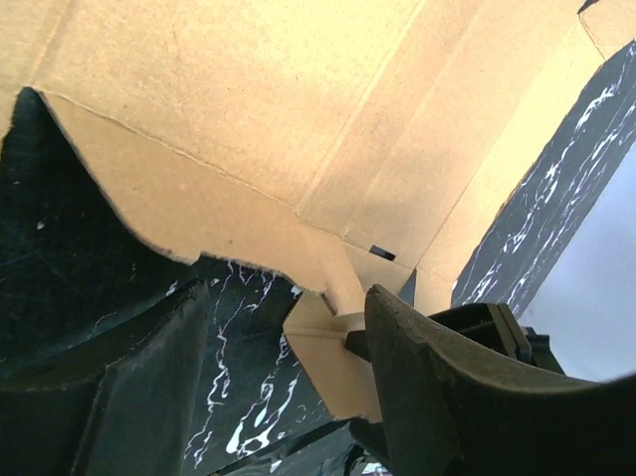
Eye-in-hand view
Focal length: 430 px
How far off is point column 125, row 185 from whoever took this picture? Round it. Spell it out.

Eleven centimetres.

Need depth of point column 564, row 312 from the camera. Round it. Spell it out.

Sixty-five centimetres.

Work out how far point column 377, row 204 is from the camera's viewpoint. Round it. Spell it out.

Twenty-one centimetres.

